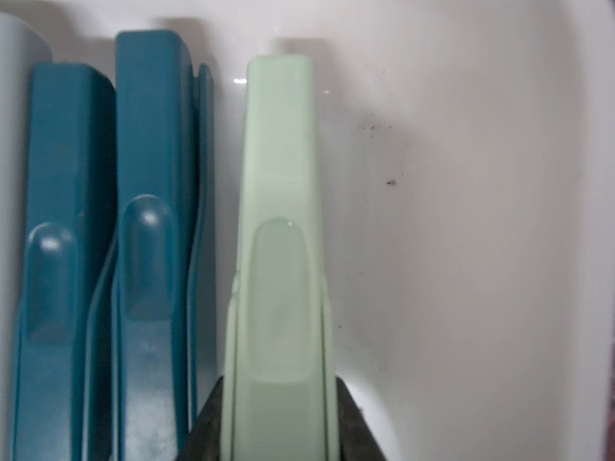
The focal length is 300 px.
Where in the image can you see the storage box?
(461, 181)

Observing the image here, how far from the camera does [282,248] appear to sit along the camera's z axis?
0.076 m

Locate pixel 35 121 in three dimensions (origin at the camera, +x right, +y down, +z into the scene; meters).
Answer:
(-0.084, -0.031, 0.083)

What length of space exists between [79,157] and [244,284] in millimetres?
64

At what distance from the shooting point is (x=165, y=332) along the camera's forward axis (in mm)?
87

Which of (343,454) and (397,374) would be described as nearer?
(343,454)

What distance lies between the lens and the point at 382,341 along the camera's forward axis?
0.123m

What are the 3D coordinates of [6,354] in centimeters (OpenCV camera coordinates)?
(-9.3, 3.6, 8.5)

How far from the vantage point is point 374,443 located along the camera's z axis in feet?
0.231

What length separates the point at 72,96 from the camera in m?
0.084

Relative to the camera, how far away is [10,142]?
0.265 feet

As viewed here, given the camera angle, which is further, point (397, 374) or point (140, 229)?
point (397, 374)

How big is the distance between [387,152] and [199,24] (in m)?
0.080

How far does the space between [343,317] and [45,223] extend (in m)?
0.107

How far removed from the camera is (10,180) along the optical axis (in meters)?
0.081

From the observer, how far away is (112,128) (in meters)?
0.091

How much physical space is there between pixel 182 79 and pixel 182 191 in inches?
1.27
